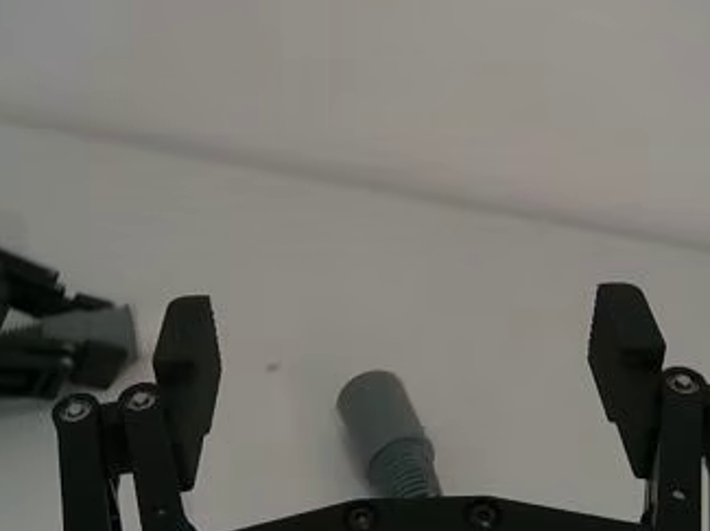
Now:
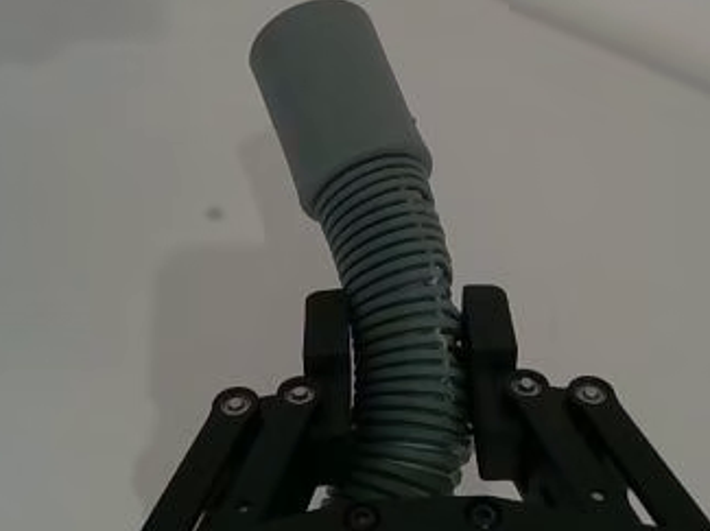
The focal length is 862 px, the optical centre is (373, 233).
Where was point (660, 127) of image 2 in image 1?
[566, 293]
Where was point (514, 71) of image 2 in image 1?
[461, 275]
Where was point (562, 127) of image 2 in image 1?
[502, 303]
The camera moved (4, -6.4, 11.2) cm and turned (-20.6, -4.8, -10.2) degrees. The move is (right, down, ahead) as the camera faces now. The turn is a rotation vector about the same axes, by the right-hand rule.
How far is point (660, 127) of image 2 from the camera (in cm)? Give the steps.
In image 1: (566, 293)
Lens distortion: small
Corrected for the turn = (566, 293) rotated by (20.6, 4.8, 10.2) degrees = (666, 18)
Parallax in y = 18 − 127 = -109 px
Pixels from centre = 18 − 233 = -215 px
Depth = (focal length × move down − pixels from centre × move ahead) / parallax = (862 × (-6.4) − (-215) × 11.2) / (-109) = (-5516.8 − (-2408)) / (-109) = -3108.8 / (-109) = 28.5 cm
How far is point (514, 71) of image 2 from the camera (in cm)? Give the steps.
In image 1: (461, 275)
Lens distortion: small
Corrected for the turn = (461, 275) rotated by (20.6, 4.8, 10.2) degrees = (560, -21)
Parallax in y = -21 − 71 = -92 px
Pixels from centre = -21 − 233 = -254 px
Depth = (focal length × move down − pixels from centre × move ahead) / parallax = (862 × (-6.4) − (-254) × 11.2) / (-92) = (-5516.8 − (-2844.8)) / (-92) = -2672 / (-92) = 29.0 cm
